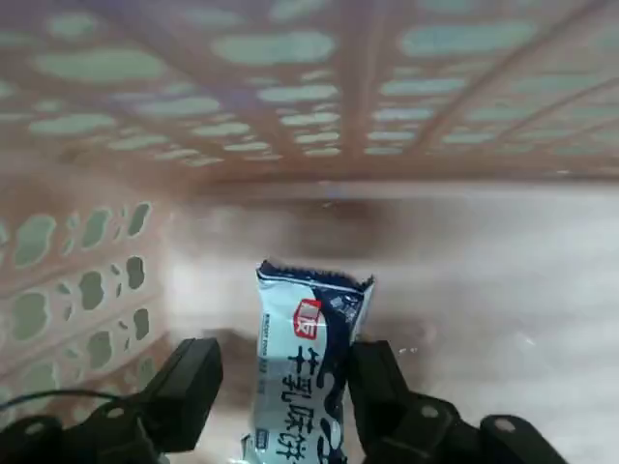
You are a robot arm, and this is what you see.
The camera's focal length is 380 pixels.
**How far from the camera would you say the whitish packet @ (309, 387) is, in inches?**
6.0 inches

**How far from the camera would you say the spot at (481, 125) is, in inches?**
3.5 inches

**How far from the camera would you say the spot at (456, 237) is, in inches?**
6.3 inches

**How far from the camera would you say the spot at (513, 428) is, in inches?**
3.4 inches

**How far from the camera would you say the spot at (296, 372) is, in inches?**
6.0 inches

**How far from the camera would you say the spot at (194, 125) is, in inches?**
3.2 inches

